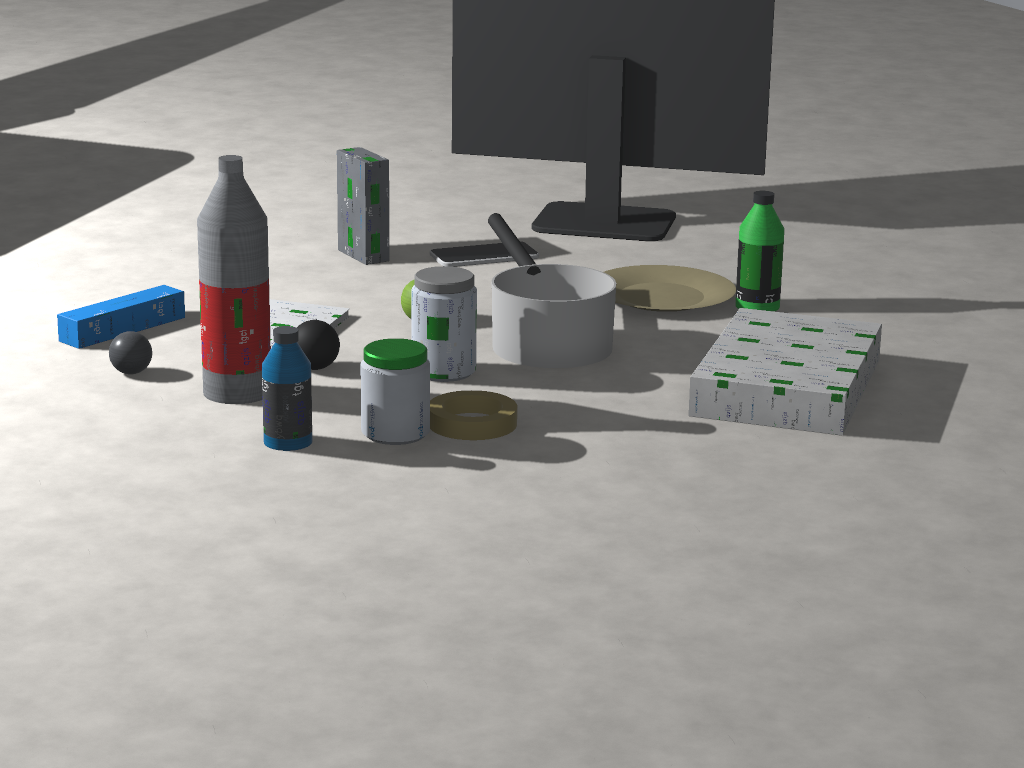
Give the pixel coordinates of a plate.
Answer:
(669, 287)

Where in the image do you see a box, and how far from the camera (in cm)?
[363,205], 330.5 cm

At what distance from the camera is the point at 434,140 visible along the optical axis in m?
4.092

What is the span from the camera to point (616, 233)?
11.434 feet

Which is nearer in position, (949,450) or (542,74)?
(949,450)

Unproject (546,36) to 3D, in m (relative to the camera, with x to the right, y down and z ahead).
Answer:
(0.056, -0.559, 3.484)

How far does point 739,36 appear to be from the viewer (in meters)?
3.415

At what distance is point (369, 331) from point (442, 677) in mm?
1033

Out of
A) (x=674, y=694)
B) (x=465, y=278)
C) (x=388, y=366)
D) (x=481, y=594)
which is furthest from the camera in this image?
(x=465, y=278)

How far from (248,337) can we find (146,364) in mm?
187

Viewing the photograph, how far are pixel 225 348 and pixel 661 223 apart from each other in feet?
3.392

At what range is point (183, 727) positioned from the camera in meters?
1.977

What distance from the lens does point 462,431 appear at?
265.2cm

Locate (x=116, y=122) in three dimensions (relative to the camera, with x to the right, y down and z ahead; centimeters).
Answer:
(-76.5, -50.6, 418.8)

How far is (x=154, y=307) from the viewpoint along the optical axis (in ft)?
9.946

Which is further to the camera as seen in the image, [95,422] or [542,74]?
[542,74]

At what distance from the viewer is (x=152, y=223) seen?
3.532m

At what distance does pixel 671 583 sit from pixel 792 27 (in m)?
3.162

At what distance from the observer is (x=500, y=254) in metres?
3.369
